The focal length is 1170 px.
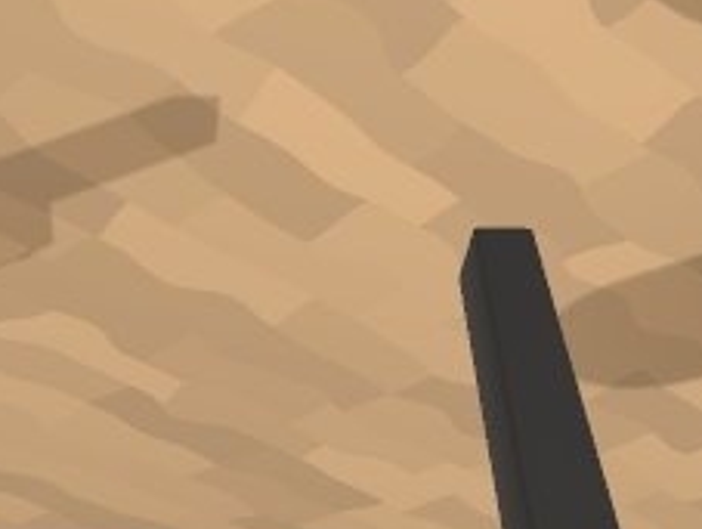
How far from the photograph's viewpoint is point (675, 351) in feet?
0.803

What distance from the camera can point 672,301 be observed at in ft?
0.751

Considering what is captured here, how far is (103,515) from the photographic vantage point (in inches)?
11.80

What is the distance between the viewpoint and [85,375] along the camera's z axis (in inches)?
9.41

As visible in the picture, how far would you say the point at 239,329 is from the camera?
0.746 feet

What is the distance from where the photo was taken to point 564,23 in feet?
0.541

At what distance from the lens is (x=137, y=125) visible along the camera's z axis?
6.90 inches
